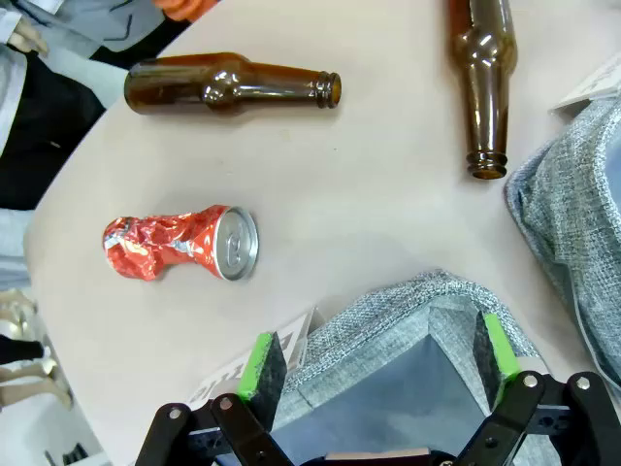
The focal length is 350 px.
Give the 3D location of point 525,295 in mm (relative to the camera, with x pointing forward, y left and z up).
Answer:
(206, -146, -39)

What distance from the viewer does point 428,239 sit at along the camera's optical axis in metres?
0.230

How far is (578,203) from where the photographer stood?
0.432ft

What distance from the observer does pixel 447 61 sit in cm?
23.5

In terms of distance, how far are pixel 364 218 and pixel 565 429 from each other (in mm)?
187

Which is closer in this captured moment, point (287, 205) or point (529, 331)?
point (529, 331)

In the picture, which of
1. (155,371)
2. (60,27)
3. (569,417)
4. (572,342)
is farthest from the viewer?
(60,27)

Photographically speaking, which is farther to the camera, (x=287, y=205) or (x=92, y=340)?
(x=92, y=340)

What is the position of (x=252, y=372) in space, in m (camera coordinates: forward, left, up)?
(0.112, 0.020, -0.045)

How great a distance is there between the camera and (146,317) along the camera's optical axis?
289 millimetres

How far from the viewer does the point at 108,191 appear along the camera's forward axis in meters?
0.318

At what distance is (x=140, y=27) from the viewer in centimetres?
80.2

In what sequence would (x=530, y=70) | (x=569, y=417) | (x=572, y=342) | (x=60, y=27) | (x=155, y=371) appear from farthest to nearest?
(x=60, y=27) > (x=155, y=371) > (x=530, y=70) > (x=572, y=342) > (x=569, y=417)

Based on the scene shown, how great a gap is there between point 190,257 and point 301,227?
8.2cm

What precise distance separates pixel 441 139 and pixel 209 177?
0.608 feet

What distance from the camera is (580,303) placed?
0.485ft

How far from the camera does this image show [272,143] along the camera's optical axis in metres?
0.269

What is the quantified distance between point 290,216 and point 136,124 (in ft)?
0.653

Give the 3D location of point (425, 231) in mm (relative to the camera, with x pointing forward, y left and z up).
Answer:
(231, -78, 5)

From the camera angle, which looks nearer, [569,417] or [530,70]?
[569,417]

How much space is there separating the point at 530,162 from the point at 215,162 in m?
0.245

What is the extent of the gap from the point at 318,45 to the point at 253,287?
206mm

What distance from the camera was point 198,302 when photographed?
27.4 centimetres
